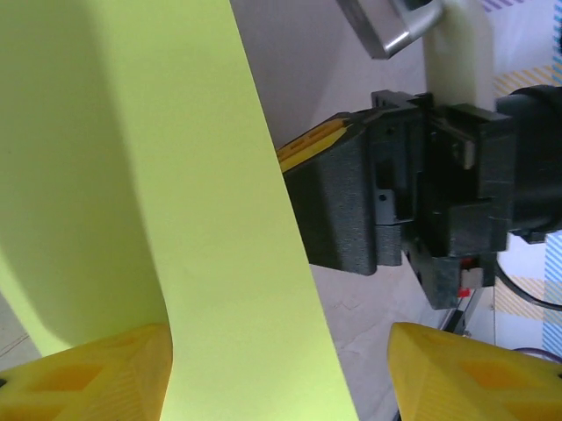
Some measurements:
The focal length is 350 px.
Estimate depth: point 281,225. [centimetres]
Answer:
Depth: 9.0 cm.
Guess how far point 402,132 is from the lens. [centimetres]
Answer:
Its depth is about 12.1 cm.
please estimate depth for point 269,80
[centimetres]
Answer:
Maybe 17.9 cm.
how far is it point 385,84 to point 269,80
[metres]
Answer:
Close to 0.135 m.
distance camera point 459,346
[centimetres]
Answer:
7.5 cm.
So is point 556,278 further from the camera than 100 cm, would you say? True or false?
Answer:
False
